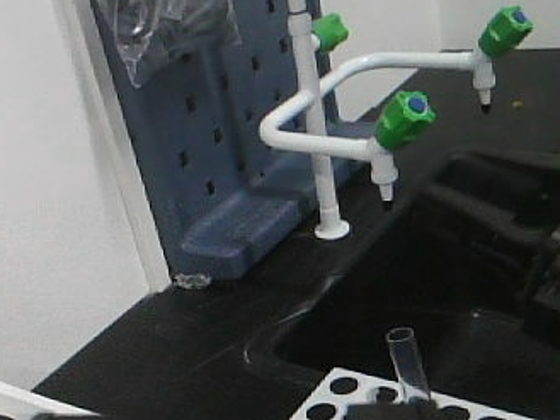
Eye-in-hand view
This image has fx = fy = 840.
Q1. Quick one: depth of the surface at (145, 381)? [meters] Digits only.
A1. 0.855

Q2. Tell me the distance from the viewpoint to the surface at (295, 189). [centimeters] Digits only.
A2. 108.6

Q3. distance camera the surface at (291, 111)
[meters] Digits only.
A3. 0.938

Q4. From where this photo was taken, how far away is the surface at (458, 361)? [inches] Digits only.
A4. 42.8

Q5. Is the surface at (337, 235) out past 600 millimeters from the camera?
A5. yes

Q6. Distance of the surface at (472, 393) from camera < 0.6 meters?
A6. no

